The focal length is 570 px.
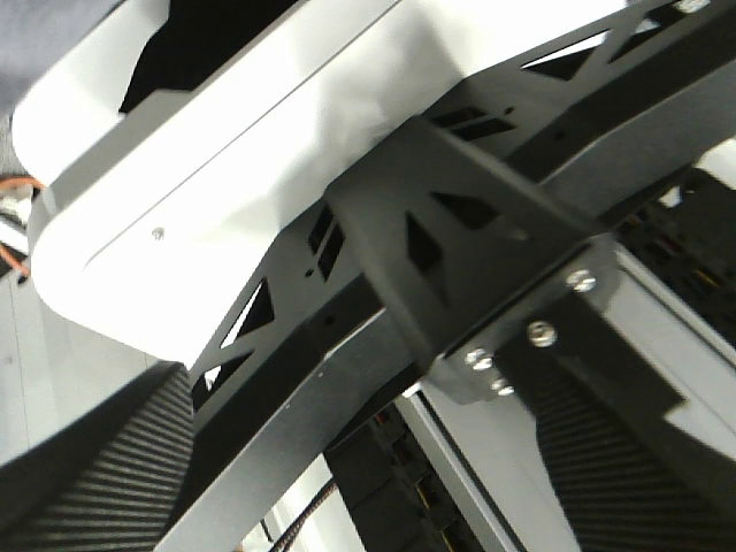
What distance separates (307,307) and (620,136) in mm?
179

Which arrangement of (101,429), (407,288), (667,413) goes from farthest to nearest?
(407,288), (667,413), (101,429)

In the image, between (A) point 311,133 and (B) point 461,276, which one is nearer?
(B) point 461,276

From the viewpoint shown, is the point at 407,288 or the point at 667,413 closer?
the point at 667,413

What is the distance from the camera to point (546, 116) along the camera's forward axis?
0.932 feet

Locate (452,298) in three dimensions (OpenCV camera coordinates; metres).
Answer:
(0.037, 0.020, 0.240)

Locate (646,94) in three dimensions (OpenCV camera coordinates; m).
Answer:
(0.126, -0.070, 0.256)

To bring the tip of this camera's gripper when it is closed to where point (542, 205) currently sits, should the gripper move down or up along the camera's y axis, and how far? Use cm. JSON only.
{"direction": "up", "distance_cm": 5.1}

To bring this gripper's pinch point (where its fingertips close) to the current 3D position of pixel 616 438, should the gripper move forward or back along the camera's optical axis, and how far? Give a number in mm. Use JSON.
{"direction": "back", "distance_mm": 31}

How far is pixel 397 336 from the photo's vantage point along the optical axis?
31.8cm

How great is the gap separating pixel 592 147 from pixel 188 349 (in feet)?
1.156

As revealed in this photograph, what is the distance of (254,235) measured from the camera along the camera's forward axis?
0.410m

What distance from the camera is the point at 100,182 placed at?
354 millimetres

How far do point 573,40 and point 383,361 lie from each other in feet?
0.694

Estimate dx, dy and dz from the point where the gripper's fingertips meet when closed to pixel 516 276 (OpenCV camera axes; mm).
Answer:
(61, -21, 107)

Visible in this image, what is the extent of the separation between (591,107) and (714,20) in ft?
0.198

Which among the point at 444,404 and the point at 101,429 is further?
the point at 444,404

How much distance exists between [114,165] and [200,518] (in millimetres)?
211

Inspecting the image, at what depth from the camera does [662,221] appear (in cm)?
33.6

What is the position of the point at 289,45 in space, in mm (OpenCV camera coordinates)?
(-44, -117, 326)

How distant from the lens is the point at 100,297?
1.353 ft

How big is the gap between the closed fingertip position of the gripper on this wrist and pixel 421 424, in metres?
0.284

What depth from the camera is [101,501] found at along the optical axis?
0.267 ft

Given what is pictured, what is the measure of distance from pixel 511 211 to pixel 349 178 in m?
0.139

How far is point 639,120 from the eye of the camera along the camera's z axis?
0.257 metres

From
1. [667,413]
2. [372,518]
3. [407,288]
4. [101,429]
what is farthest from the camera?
[372,518]

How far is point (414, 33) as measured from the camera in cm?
34.5
